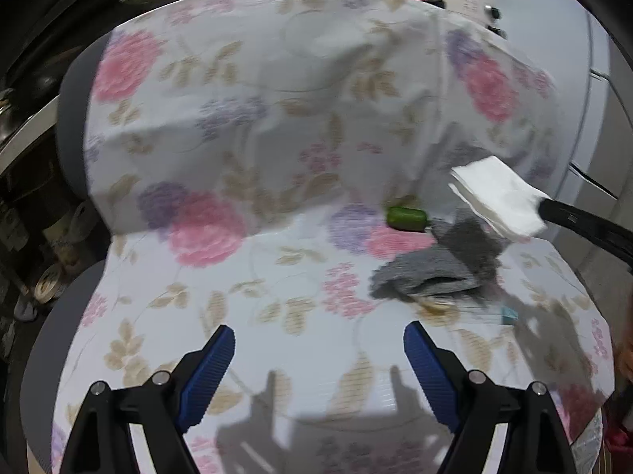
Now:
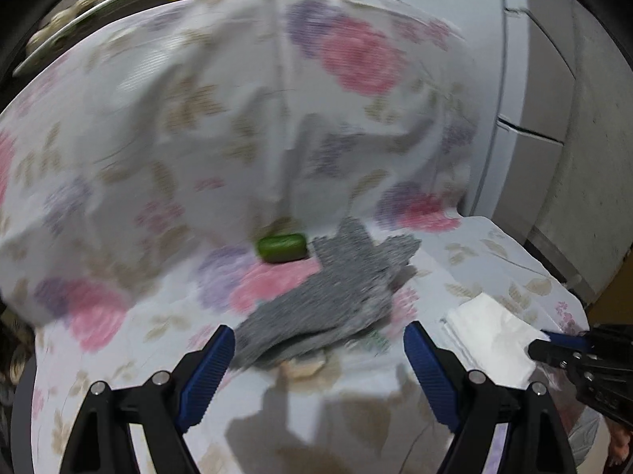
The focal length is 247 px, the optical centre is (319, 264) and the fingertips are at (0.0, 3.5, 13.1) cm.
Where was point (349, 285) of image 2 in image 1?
[469, 254]
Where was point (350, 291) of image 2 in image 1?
[471, 259]
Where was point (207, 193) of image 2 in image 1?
[365, 154]
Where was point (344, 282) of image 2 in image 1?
[465, 252]
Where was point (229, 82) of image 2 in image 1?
[405, 75]
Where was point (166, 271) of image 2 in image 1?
[302, 210]
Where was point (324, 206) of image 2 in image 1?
[442, 196]
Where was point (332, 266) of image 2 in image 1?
[454, 240]
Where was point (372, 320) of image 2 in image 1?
[486, 281]
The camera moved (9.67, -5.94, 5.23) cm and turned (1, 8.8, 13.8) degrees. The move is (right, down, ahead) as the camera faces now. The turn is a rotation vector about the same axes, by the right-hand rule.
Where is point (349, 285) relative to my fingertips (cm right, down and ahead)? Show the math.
Same point in image 1: (469, 254)
Lens distortion: too large to triangulate
Estimated depth ~ 20.6 cm
Right of the camera = (x - centre x) * depth / focal length = (349 - 319) * 20.6 / 247 = 2.5 cm
Down from the camera = (y - centre y) * depth / focal length = (285 - 264) * 20.6 / 247 = 1.8 cm
Offset = (right, down, depth) - fingertips = (2.5, 1.8, 20.6) - (0.0, 3.5, 13.1) = (2.5, -1.7, 7.5) cm
Between the fingers? no
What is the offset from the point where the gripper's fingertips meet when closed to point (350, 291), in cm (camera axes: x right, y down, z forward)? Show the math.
Same point in image 1: (471, 259)
Lens distortion: too large to triangulate
Estimated depth ~ 20.2 cm
Right of the camera = (x - centre x) * depth / focal length = (350 - 319) * 20.2 / 247 = 2.5 cm
Down from the camera = (y - centre y) * depth / focal length = (291 - 264) * 20.2 / 247 = 2.2 cm
Offset = (right, down, depth) - fingertips = (2.5, 2.2, 20.2) - (0.0, 3.5, 13.1) = (2.5, -1.3, 7.1) cm
Between the fingers? no
